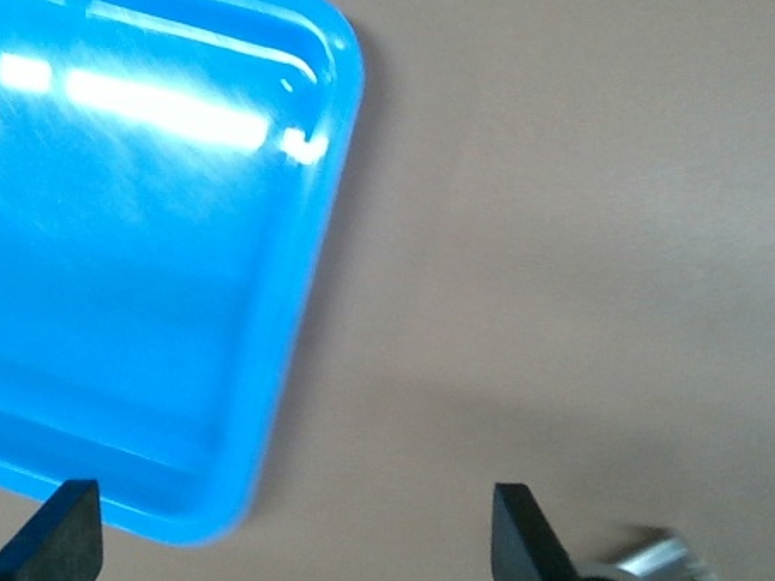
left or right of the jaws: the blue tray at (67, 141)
left
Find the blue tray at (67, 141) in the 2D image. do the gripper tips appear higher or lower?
lower
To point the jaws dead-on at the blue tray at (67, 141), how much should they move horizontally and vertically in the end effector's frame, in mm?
left: 124 and up: 110
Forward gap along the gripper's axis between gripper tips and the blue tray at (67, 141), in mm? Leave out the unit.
174
